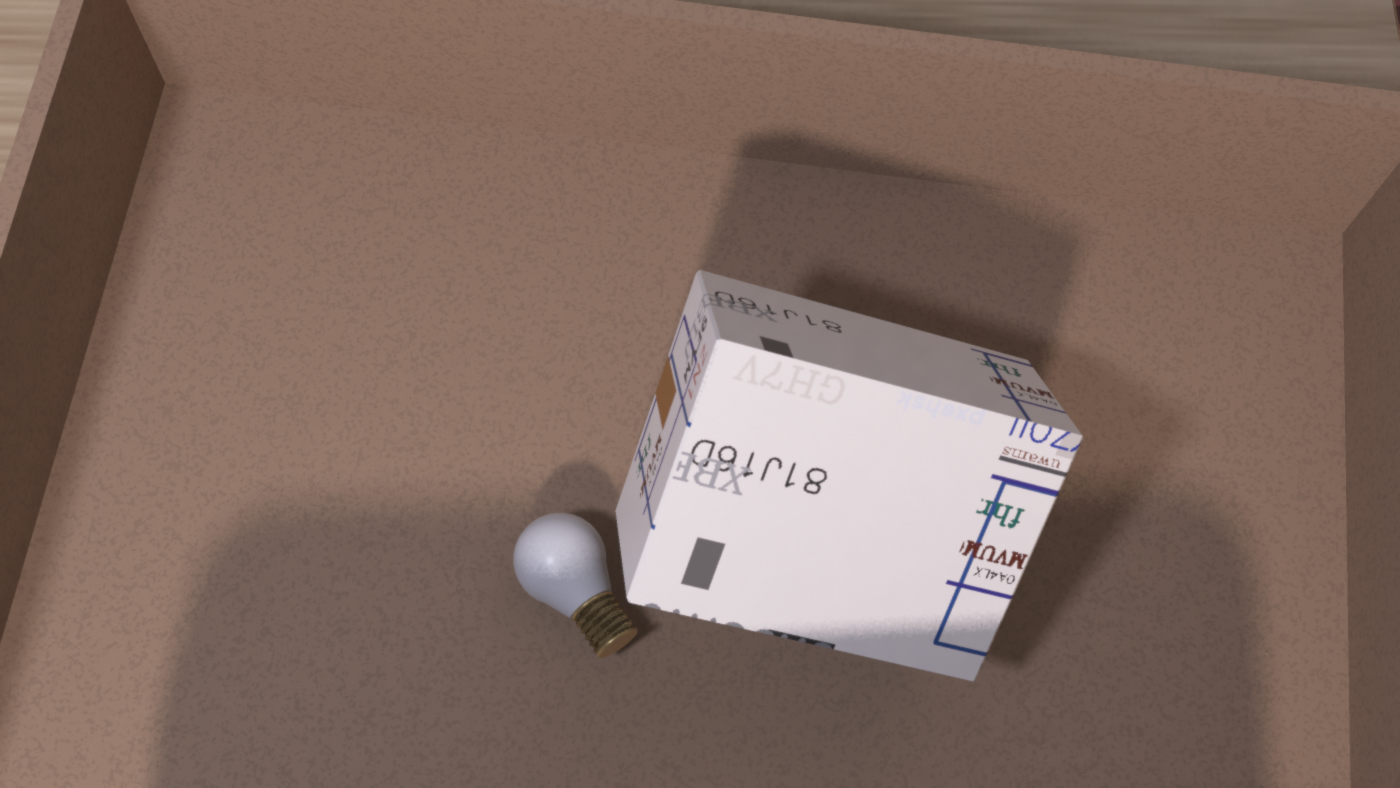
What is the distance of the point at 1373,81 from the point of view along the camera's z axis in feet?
1.911

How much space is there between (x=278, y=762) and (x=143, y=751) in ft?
0.125

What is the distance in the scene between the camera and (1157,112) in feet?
1.662

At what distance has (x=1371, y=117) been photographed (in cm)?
49.5

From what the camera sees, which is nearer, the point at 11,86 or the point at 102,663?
the point at 102,663

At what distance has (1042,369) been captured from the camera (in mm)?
535

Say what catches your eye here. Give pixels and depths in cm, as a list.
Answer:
- box [839, 479]: 43.3 cm

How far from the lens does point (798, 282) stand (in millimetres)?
544

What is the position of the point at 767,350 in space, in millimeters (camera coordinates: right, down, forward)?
(16, -11, 417)

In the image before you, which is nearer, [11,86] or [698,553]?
[698,553]

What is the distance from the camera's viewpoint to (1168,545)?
51.4 centimetres

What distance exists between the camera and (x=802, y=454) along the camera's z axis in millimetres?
429

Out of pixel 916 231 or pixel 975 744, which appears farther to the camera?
pixel 916 231

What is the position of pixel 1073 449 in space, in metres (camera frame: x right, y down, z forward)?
(0.095, 0.014, 0.436)

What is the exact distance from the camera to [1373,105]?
49.0cm

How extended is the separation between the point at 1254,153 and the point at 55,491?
37.3cm

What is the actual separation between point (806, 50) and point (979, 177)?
0.278 ft

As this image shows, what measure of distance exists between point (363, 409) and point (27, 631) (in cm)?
11.5
